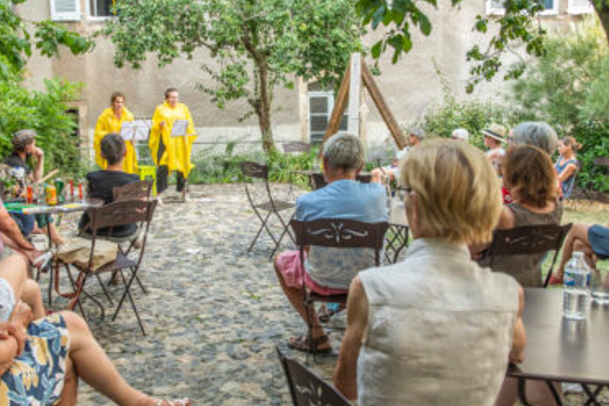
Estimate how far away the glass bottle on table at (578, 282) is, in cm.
265.6
